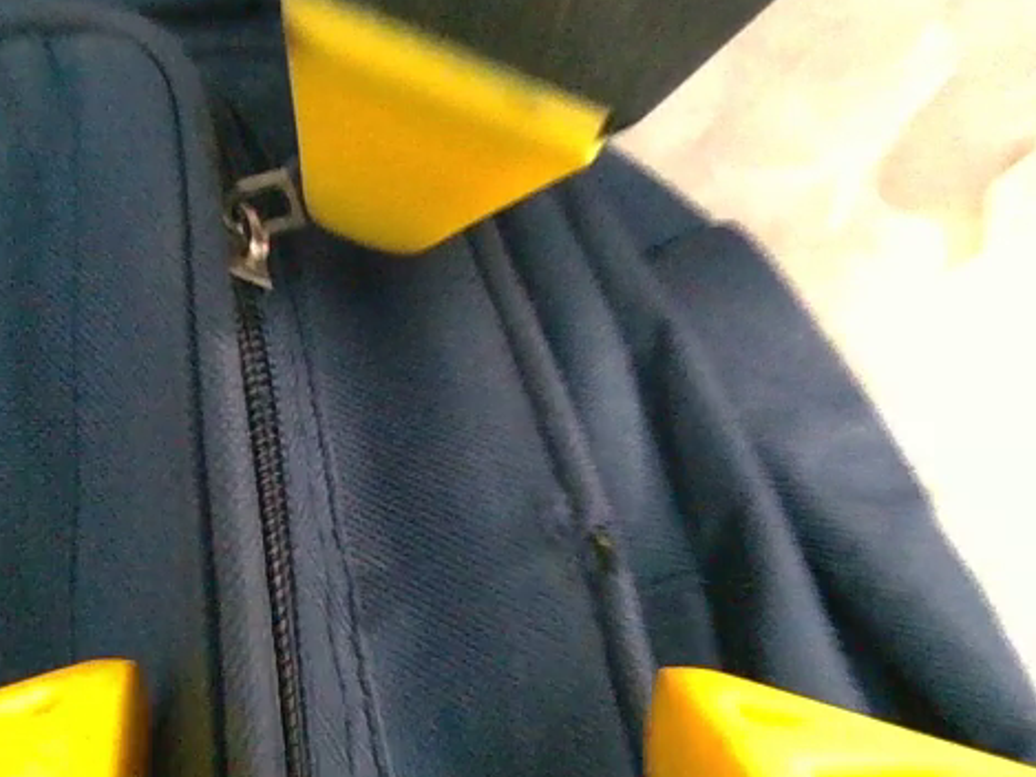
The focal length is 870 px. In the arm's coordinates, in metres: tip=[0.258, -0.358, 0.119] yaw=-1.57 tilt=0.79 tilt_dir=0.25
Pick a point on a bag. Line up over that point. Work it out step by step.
Bag: pixel (396, 517)
Where the gripper would land: (422, 706)
Offset right in the image: about -0.003 m
Offset up in the image: about 0.024 m
Image right, in the arm's axes = (cos(yaw), sin(yaw)) = (cos(-1.57), sin(-1.57)) = (0.001, -1.000)
Image up, in the arm's axes = (-sin(yaw), cos(yaw)) = (1.000, 0.001)
Move = offset right * image right + offset up * image up = -0.003 * (0.001, -1.000) + 0.024 * (1.000, 0.001) = (0.024, 0.003) m
New position = tip + move = (0.258, -0.358) + (0.024, 0.003) = (0.282, -0.355) m
Length of the move = sqrt(0.024^2 + 0.003^2) = 0.024 m
Lined up before the move (within 0.02 m)? 0.024 >= 0.02, so no
